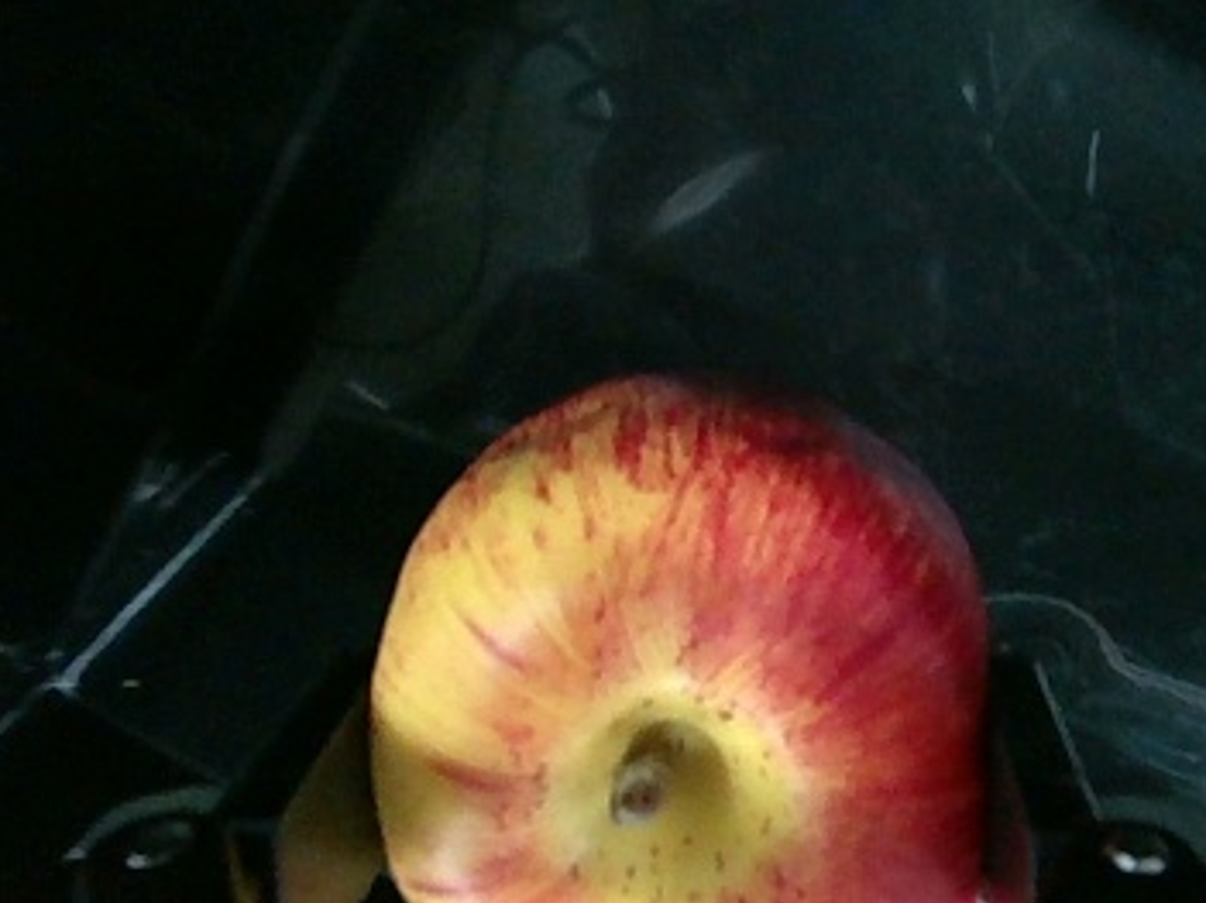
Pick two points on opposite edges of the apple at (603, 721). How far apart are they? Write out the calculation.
True size ≈ 6.3 cm
Endpoints: (372, 721), (980, 721)
Apparent size = 980 − 372 = 608 px
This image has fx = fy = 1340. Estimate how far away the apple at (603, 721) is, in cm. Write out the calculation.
Depth = focal length × true size / apparent size = 1340 × 6.3 / 608 = 13.9 cm
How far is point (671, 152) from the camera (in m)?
0.207
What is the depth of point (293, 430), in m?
0.228
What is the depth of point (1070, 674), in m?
0.226
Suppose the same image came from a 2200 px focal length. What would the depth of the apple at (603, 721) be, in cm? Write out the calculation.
Depth = focal length × true size / apparent size = 2200 × 6.3 / 608 = 22.8 cm
